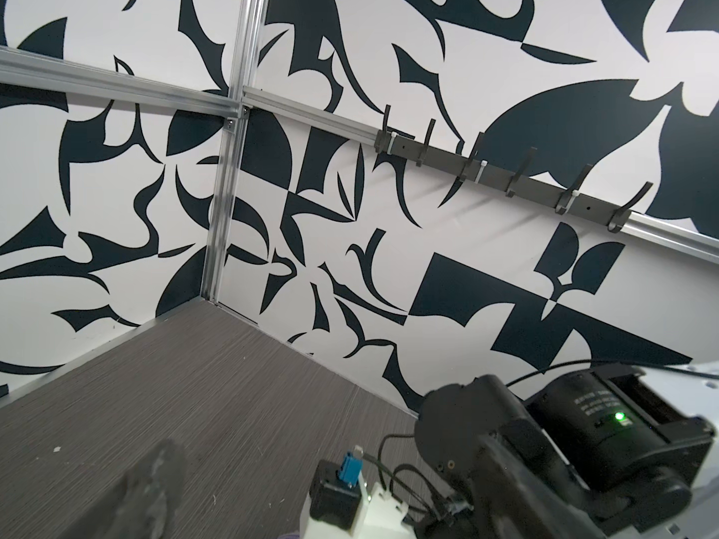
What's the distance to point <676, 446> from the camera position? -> ~21.4 centimeters
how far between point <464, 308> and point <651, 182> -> ~31.4 centimeters
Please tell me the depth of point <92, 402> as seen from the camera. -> ~45.6 centimeters
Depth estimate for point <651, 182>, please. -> ~49.6 centimeters
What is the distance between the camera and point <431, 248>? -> ~65.7 centimeters
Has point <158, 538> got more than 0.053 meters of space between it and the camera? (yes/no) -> yes
